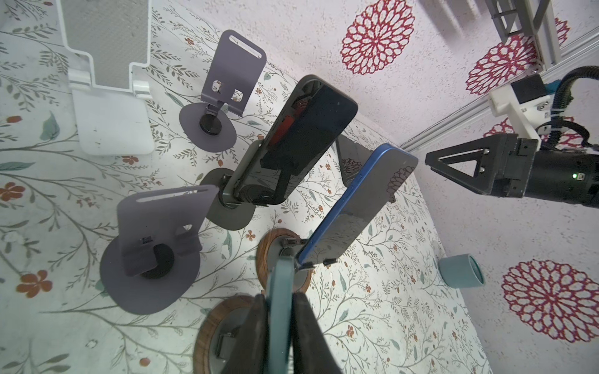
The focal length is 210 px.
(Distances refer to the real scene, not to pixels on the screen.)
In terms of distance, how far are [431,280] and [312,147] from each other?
1.678 feet

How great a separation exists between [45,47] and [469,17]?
779 millimetres

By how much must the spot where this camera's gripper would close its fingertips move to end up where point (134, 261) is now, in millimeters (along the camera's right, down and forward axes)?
(-111, 2, 60)

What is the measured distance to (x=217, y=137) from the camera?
31.1cm

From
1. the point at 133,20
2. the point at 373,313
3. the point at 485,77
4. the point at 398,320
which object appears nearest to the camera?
the point at 133,20

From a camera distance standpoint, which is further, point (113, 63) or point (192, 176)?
point (192, 176)

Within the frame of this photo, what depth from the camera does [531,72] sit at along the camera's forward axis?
60.3cm

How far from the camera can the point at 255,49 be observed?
247mm

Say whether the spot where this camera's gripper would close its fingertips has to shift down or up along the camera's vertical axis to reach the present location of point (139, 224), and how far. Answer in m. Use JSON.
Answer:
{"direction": "up", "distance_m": 0.027}

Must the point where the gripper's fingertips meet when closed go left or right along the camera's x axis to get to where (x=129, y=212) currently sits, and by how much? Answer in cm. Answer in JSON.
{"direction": "left", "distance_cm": 8.5}

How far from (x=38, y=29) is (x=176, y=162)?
196mm

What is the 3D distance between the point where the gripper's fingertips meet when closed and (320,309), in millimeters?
230

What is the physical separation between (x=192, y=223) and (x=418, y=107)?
0.80 m

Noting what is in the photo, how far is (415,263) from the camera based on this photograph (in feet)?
1.61

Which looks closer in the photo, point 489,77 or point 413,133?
point 489,77

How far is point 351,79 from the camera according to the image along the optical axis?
0.60 metres

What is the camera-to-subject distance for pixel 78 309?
6.54 inches

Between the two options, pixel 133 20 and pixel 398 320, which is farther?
pixel 398 320

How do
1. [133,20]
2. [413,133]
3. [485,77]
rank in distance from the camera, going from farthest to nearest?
[413,133] > [485,77] > [133,20]

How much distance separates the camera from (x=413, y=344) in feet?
1.25

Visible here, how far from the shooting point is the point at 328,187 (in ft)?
1.36

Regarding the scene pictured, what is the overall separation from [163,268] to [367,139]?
61.7 centimetres

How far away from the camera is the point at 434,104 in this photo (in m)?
0.70

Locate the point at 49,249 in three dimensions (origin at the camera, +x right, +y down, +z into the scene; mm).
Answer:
(-192, 49, 170)

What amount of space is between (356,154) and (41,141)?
1.745ft

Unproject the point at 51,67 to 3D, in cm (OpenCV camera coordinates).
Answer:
(-24.9, -11.8, 22.2)

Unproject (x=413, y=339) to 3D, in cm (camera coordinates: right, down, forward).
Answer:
(23.6, 26.6, 38.3)
